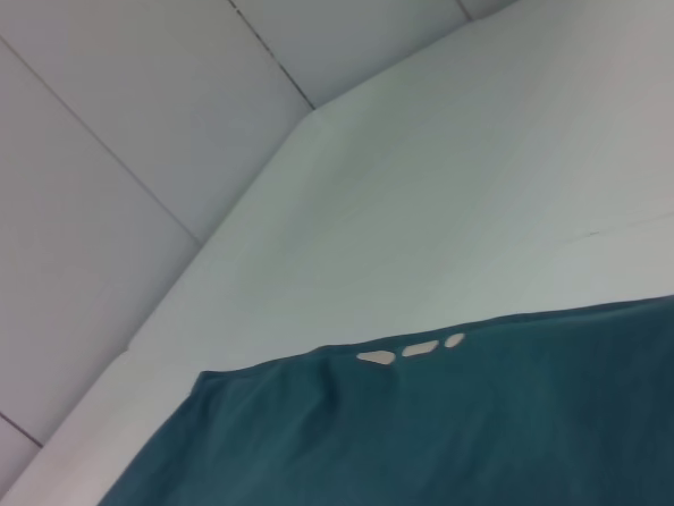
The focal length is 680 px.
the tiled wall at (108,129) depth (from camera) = 1.086 metres
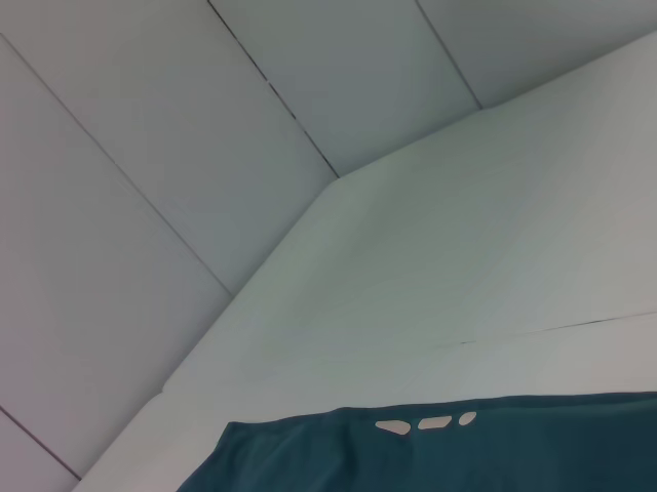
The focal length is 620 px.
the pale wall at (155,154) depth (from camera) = 1.108 metres
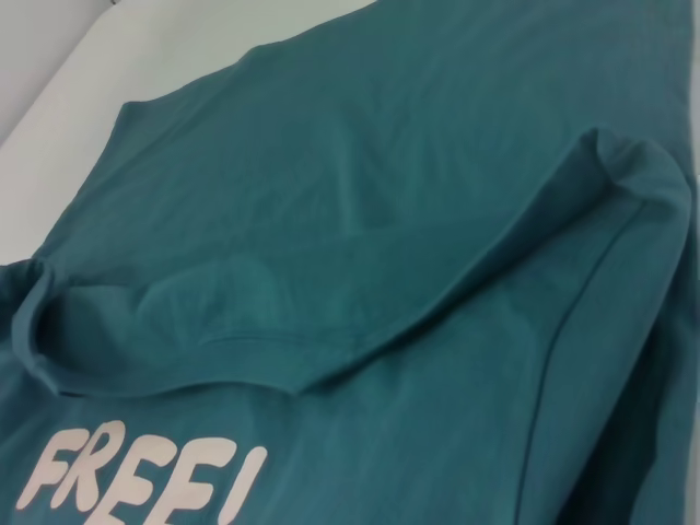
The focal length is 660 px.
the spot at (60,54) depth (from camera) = 1.065 metres
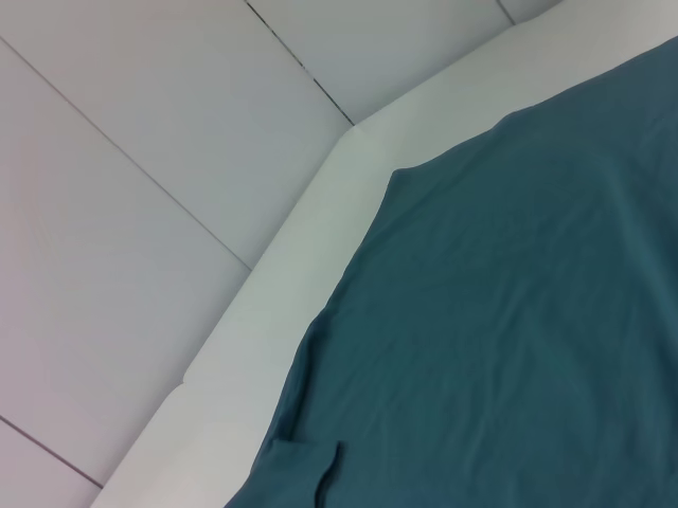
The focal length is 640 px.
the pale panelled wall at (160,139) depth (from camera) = 1.019 metres
